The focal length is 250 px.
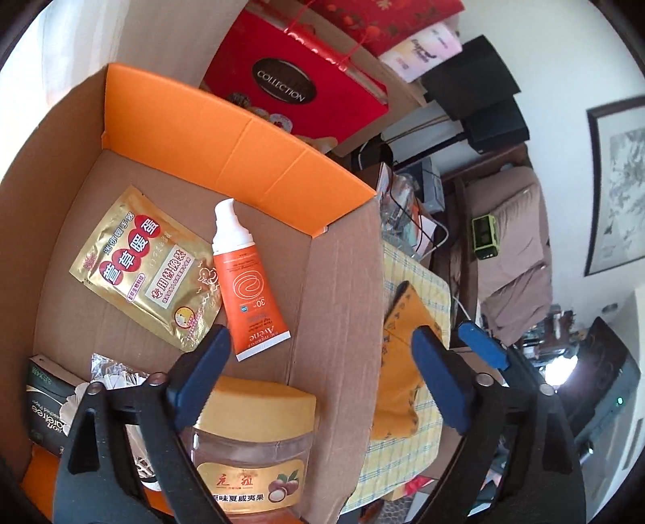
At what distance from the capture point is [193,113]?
12.6cm

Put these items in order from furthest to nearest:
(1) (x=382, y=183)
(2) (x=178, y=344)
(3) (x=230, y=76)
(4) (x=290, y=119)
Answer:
1. (1) (x=382, y=183)
2. (4) (x=290, y=119)
3. (3) (x=230, y=76)
4. (2) (x=178, y=344)

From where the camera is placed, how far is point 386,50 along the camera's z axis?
1.042 feet

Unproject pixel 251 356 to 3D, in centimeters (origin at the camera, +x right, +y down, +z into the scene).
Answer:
(-5.8, 8.3, 19.5)

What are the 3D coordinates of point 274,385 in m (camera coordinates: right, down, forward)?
(-0.034, 0.095, 0.168)

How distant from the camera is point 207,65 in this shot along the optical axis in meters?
0.21

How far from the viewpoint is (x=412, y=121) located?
2.520 feet

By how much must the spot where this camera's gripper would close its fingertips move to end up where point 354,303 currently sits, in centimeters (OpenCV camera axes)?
(2.7, -0.1, 6.2)

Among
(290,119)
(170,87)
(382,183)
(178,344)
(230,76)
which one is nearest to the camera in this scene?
(170,87)

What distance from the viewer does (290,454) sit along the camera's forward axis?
0.13 meters

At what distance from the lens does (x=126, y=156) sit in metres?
0.15

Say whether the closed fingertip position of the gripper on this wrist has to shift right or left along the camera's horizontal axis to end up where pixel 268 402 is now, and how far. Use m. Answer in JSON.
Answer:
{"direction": "left", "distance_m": 0.032}

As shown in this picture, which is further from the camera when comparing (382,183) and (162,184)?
(382,183)

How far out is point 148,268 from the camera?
15.4cm

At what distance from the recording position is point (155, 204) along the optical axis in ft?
0.55

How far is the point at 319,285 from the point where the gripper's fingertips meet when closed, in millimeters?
100

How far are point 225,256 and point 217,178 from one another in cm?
6.8

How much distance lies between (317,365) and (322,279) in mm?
78

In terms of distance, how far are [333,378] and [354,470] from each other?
78mm

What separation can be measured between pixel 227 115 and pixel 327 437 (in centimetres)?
24.1

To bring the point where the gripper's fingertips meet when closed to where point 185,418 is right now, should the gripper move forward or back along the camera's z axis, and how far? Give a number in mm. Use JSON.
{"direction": "back", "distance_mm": 71}

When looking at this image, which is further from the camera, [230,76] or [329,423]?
[230,76]

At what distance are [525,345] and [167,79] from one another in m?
2.79

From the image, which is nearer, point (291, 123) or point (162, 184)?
point (162, 184)

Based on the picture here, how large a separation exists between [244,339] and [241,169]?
13.3 centimetres

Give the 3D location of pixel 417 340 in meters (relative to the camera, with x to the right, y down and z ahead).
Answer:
(0.044, 0.037, 0.102)

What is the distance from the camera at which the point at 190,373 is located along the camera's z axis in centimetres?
7.2
